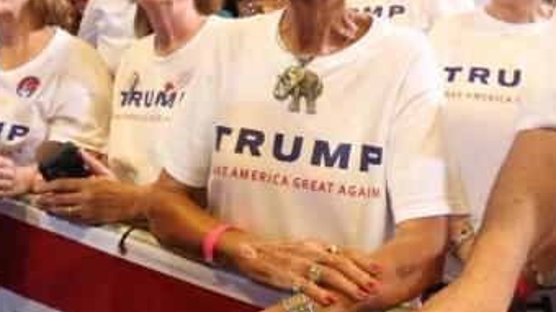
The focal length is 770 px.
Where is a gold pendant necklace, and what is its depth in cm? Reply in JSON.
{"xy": [298, 80], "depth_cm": 102.4}
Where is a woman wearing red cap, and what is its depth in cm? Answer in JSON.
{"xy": [149, 62], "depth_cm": 145.4}
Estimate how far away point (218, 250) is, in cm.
88.7
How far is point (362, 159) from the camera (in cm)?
97.0
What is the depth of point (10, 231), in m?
1.16
